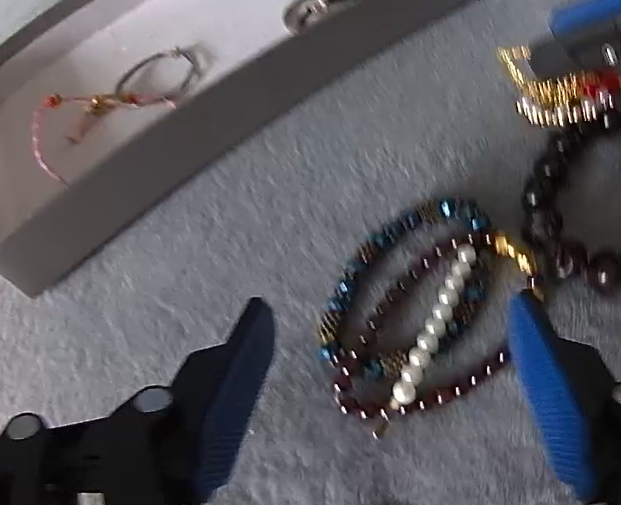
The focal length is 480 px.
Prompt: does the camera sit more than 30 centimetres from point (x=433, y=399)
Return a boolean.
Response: False

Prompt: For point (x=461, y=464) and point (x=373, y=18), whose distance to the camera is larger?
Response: point (x=373, y=18)

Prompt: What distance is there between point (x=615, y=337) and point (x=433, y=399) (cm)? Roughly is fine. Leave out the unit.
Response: 6

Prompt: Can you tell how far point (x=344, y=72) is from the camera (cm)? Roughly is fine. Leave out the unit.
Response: 21

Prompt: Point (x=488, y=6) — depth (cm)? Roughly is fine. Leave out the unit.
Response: 22

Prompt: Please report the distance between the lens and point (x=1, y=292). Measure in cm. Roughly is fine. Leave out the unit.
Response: 19

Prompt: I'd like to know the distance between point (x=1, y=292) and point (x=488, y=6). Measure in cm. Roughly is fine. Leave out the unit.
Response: 29

